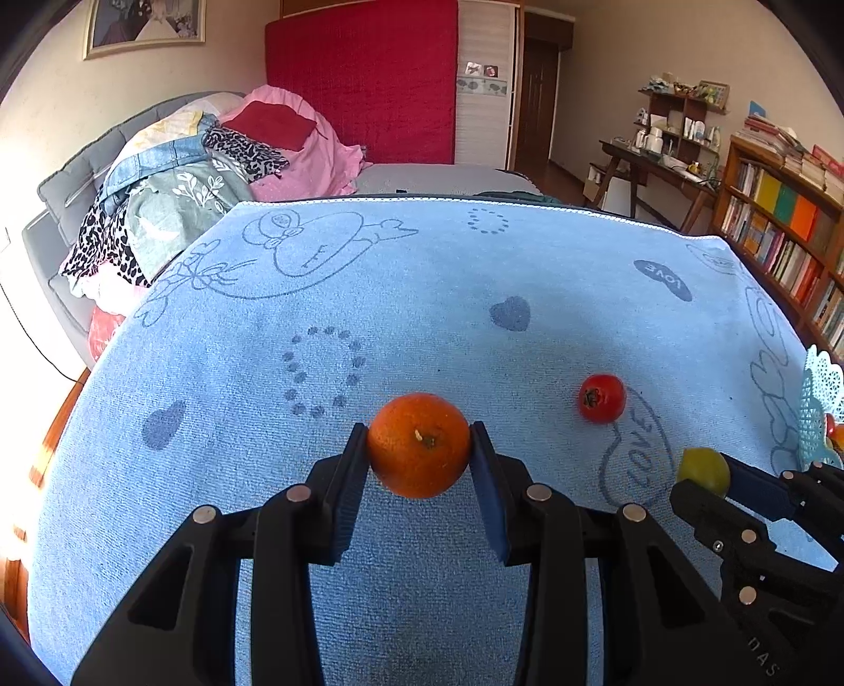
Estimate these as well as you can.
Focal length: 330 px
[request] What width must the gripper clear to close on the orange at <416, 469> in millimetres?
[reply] 36 mm
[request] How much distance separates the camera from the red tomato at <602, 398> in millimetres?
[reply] 150 mm
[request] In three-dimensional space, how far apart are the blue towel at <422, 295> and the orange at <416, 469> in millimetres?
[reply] 149 mm
